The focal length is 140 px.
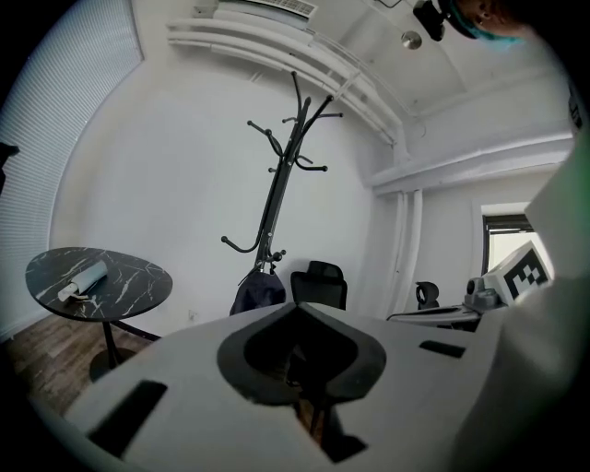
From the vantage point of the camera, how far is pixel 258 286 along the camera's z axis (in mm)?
319

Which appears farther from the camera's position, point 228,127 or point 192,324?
point 228,127

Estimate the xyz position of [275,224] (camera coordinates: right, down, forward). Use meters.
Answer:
(-0.062, -0.032, 0.425)

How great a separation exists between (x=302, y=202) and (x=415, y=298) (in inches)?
54.38

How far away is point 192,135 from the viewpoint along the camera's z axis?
0.802m

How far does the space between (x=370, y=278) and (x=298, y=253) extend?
97.0cm

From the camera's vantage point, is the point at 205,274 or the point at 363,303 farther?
the point at 363,303

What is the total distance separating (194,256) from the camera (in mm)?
832

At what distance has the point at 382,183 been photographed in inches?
56.26

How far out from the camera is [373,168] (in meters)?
1.610

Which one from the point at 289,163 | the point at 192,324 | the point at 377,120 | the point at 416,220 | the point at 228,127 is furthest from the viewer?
the point at 377,120

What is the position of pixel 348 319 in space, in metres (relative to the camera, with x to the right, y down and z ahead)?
(0.033, 0.053, 0.076)

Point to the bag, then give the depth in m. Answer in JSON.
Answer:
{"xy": [258, 293], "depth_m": 0.315}

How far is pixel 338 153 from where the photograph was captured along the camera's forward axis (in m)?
1.362

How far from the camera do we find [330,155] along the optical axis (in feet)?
4.313

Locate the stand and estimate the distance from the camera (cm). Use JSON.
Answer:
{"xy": [282, 184], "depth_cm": 43.1}

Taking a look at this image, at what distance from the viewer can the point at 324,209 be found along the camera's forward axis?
1.263 metres

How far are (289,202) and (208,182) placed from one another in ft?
2.094

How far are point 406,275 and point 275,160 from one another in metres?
1.594
